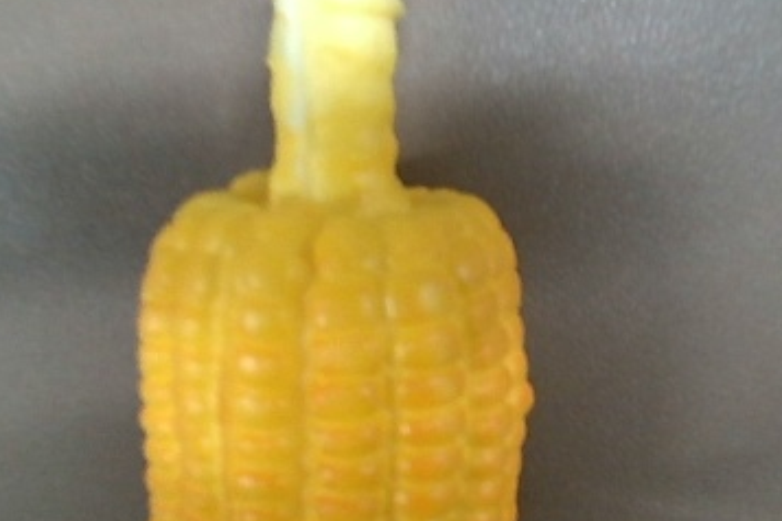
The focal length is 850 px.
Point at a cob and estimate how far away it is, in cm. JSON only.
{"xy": [334, 441], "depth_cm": 10.2}
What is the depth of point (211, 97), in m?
0.127
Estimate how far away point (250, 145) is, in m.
0.128
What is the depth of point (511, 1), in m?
0.123
